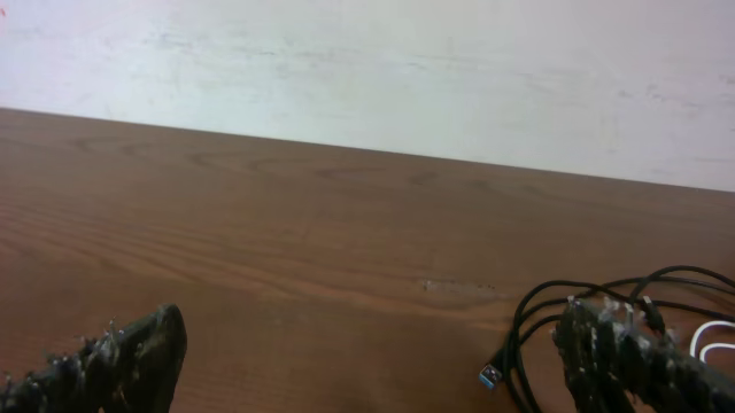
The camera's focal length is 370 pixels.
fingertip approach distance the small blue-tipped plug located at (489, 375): 5.0 inches
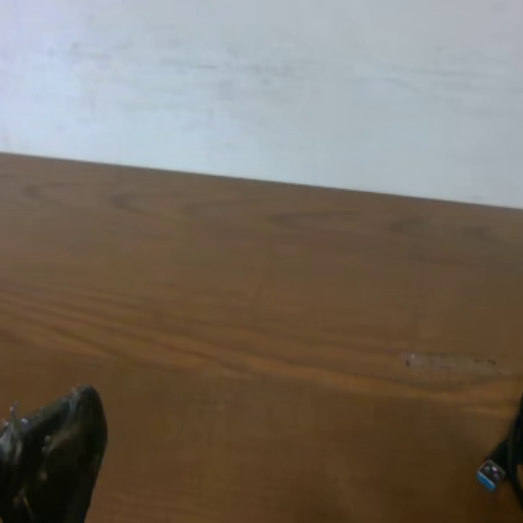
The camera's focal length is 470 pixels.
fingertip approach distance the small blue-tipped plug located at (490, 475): 4.9 inches
